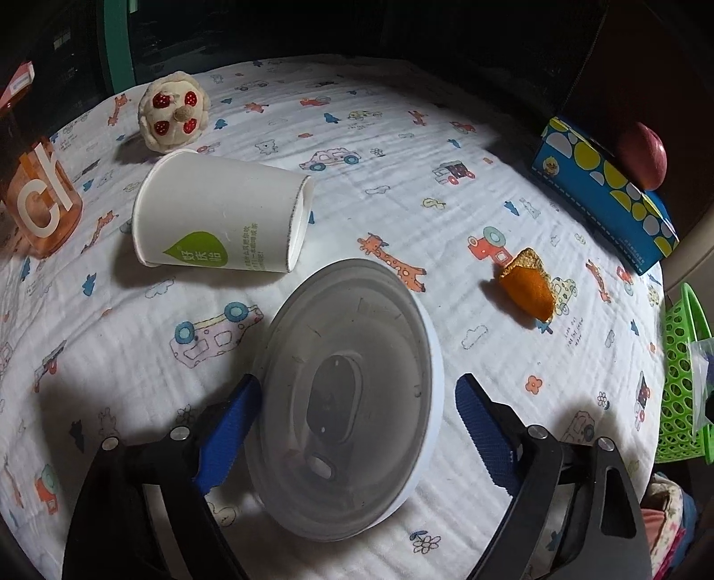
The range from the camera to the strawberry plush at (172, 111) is 162 millimeters.
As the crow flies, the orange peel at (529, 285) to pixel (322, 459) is 151 millimeters.
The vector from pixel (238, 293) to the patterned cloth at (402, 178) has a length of 160 millimeters.
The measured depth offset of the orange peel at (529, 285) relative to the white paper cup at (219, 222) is 39 millimeters.
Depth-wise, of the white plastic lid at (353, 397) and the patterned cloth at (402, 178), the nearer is the white plastic lid.
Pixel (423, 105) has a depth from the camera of 324 millimeters.
